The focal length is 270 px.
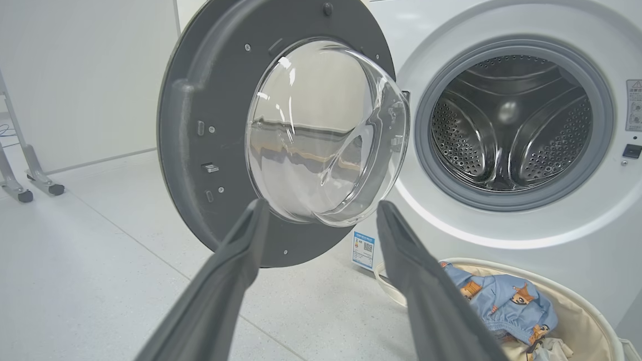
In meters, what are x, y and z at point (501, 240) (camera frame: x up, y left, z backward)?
(-0.134, -0.402, -0.582)

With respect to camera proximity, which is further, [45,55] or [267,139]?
[45,55]

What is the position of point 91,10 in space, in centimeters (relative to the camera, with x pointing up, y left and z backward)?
(93.3, 125.8, -145.4)

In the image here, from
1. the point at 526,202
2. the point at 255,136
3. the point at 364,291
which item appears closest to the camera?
the point at 255,136

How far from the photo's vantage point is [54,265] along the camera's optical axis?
3.007ft

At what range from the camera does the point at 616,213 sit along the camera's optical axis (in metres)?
0.44

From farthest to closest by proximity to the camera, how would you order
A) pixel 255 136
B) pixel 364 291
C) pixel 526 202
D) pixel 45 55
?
pixel 45 55 → pixel 364 291 → pixel 526 202 → pixel 255 136

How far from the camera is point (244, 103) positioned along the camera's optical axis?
1.125 ft

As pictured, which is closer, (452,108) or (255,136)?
(255,136)

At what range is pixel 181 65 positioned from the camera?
0.983ft

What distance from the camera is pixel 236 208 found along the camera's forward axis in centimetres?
37.1

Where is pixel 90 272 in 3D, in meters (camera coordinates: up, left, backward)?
(-0.300, 0.746, -0.881)

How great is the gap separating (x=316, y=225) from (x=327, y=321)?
34.3cm

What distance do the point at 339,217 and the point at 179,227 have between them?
913 mm

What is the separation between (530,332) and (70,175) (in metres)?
2.25

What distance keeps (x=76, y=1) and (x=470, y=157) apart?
2028mm

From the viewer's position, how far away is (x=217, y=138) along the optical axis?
0.33 metres

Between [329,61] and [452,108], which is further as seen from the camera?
[452,108]

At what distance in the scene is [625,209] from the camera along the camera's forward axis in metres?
0.42

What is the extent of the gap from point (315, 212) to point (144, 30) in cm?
192.5

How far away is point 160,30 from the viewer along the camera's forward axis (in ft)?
5.72

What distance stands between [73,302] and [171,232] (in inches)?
14.69

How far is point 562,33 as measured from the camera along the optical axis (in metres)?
0.42
